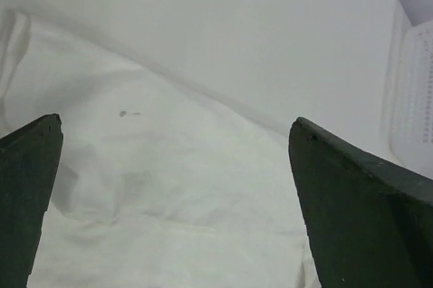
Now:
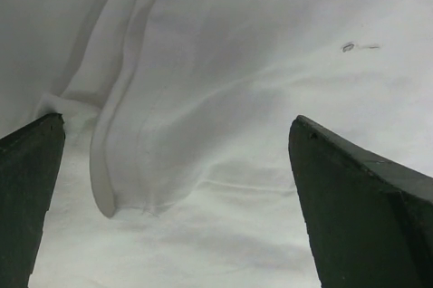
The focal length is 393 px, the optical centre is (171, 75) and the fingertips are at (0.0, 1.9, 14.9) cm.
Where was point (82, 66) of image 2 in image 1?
out of view
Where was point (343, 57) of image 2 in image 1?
[122, 121]
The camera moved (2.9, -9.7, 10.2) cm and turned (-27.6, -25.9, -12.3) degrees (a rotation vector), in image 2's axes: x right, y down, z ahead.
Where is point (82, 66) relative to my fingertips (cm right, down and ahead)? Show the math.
Match in image 1: out of view, so can't triangulate
Depth by eye ≈ 14.4 cm
Right of the camera = (x - centre x) * depth / focal length = (82 - 171) * 14.4 / 393 = -3.3 cm
Down from the camera = (y - centre y) * depth / focal length = (66 - 75) * 14.4 / 393 = -0.3 cm
From the fingertips = (right, down, depth) - fingertips = (-3.3, -0.3, 14.4) - (0.0, 1.9, 14.9) = (-3.3, -2.2, -0.5) cm
Between the fingers? no
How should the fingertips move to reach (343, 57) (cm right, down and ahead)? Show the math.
Match in image 1: (122, 121)
Lens distortion: small
With the camera's turn undone = (122, 121) rotated by (27.6, 25.9, 12.3) degrees = (323, -72)
Disparity in y = -72 - 57 = -129 px
Pixels from centre = -72 - 75 = -147 px
Depth = (focal length * move down - pixels from centre * move ahead) / disparity = (393 * (-9.7) - (-147) * 10.2) / (-129) = (-3812.1 - (-1499.4)) / (-129) = -2312.7 / (-129) = 17.9 cm
Right of the camera = (x - centre x) * depth / focal length = (343 - 171) * 17.9 / 393 = 7.8 cm
Down from the camera = (y - centre y) * depth / focal length = (57 - 75) * 17.9 / 393 = -0.8 cm
From the fingertips = (right, down, depth) - fingertips = (7.8, -0.8, 17.9) - (0.0, 1.9, 14.9) = (7.8, -2.7, 3.0) cm
Between the fingers? no
